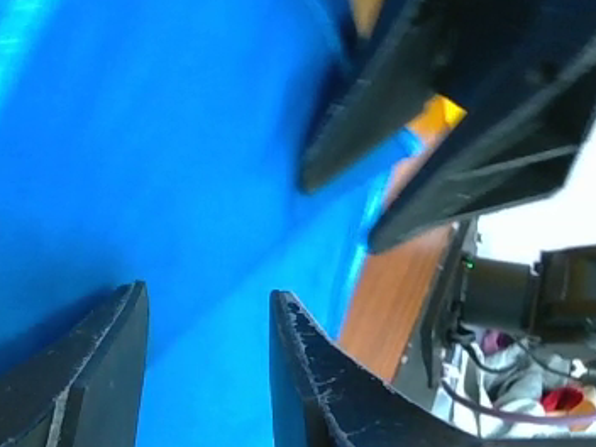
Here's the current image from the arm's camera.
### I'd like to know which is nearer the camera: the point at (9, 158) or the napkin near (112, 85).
the point at (9, 158)

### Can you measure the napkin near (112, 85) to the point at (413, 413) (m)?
0.097 m

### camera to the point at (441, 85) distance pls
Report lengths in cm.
26.7 cm

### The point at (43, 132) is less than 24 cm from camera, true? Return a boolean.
true

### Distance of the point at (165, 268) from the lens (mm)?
175 mm

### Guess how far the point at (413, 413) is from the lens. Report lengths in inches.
3.3 in

